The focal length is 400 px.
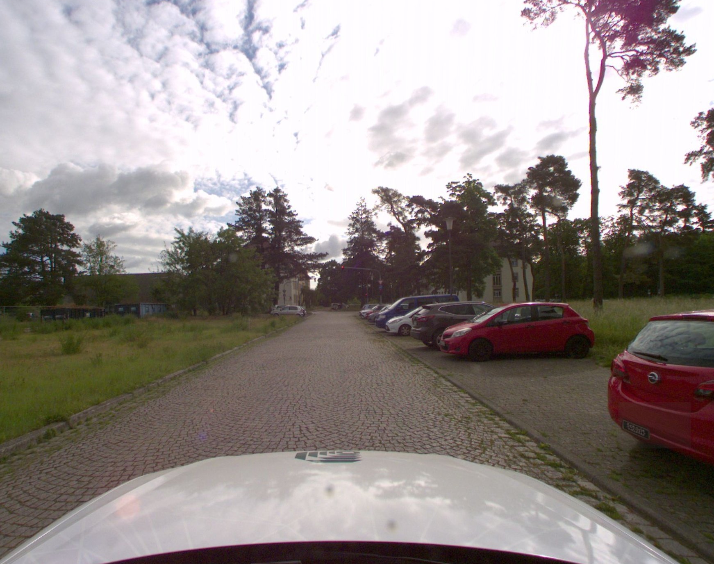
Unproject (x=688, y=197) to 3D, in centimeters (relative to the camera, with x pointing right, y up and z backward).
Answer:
(4713, 1175, -6223)

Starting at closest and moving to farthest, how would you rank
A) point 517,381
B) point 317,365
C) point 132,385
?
point 132,385
point 517,381
point 317,365

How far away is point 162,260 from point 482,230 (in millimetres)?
42797

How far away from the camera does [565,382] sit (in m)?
7.77

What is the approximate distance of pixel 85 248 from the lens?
6396 centimetres

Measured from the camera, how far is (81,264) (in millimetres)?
62382

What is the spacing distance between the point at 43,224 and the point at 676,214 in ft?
322

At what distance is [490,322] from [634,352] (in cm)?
674

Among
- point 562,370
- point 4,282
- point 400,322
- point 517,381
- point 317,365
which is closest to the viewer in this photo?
point 517,381

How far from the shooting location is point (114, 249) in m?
67.9

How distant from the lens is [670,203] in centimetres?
6335

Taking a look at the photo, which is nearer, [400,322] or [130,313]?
[400,322]

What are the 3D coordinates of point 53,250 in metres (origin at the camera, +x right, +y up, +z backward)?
(-50.03, 5.13, -61.49)

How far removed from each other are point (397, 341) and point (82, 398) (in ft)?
41.2

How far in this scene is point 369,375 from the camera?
331 inches

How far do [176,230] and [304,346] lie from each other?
3543 cm

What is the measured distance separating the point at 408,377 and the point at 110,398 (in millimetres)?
5639

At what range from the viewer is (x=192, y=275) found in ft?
133

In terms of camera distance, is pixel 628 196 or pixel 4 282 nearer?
pixel 4 282

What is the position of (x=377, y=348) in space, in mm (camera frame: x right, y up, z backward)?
(650, -2318, -13932)

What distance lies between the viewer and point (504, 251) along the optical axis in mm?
78635

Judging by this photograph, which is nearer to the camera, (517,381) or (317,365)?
(517,381)

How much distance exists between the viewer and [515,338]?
10734mm
